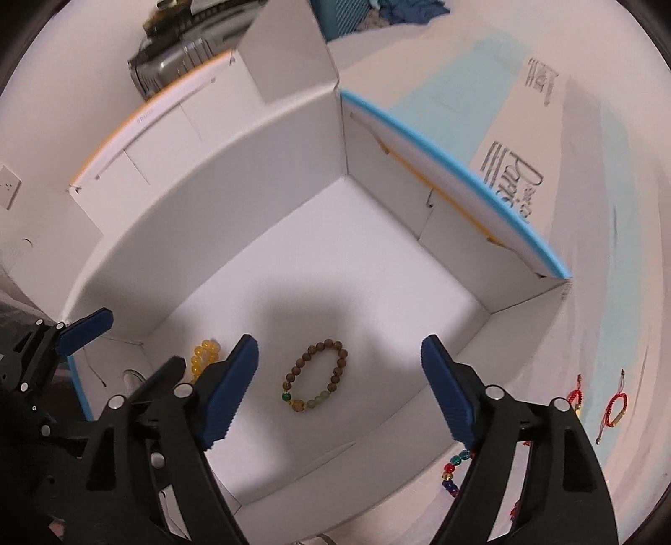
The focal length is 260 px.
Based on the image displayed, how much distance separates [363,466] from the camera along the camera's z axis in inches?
5.41

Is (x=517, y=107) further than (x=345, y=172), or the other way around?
(x=517, y=107)

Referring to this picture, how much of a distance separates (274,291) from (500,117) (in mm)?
490

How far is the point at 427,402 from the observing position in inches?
6.76

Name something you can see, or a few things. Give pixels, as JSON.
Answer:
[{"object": "yellow bracelet", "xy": [204, 356]}, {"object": "brown bracelet", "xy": [317, 377]}, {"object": "multicoloured bead bracelet", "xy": [455, 472]}]

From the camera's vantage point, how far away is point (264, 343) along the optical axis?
0.230 m

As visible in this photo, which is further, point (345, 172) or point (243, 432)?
point (345, 172)

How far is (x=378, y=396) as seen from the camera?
208 mm

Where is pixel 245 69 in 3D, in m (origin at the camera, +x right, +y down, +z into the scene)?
(-0.149, -0.313, 0.284)

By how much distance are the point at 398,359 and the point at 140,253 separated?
24.2 cm

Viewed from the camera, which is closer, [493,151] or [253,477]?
[253,477]

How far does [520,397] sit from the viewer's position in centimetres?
20.0

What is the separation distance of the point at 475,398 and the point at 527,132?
0.514m

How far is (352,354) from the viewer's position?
222 millimetres

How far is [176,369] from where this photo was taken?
0.390ft

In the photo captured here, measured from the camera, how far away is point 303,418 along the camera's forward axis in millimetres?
205

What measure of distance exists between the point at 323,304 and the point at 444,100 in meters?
0.409

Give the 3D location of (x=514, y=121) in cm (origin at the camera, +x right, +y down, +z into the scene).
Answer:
(33.1, -29.1, 35.0)
